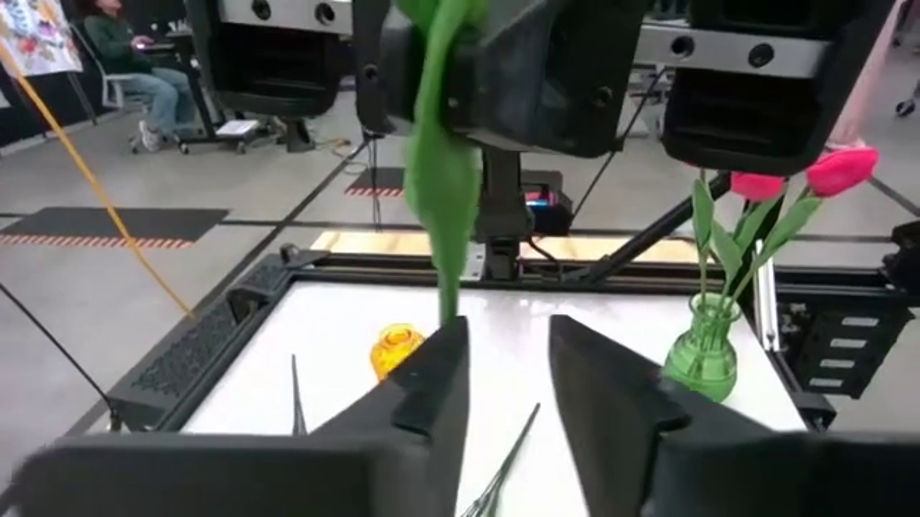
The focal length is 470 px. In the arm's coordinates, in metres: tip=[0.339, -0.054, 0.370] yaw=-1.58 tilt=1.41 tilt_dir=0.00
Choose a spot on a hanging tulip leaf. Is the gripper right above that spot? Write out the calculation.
Hanging tulip leaf: at (437, 171)
Where the gripper would land: (506, 344)
Error right in the image ≈ -0.012 m
Error up in the image ≈ -0.013 m (as if seen from straight overhead; perspective puts the point's pixel above the landing spot)
Image right, in the arm's axes = (cos(yaw), sin(yaw)) = (cos(-1.58), sin(-1.58)) = (-0.009, -1.000)
Image up, in the arm's axes = (-sin(yaw), cos(yaw)) = (1.000, -0.009)
Move = error right × image right + error up × image up = -0.012 × (-0.009, -1.000) + (-0.013) × (1.000, -0.009) = (-0.013, 0.012) m
Target = tip + move = (0.339, -0.054) + (-0.013, 0.012) = (0.326, -0.042) m
Length of the move = √((-0.013)² + 0.012²) = 0.018 m
Lined up (within 0.02 m)? 0.018 < 0.02, so yes
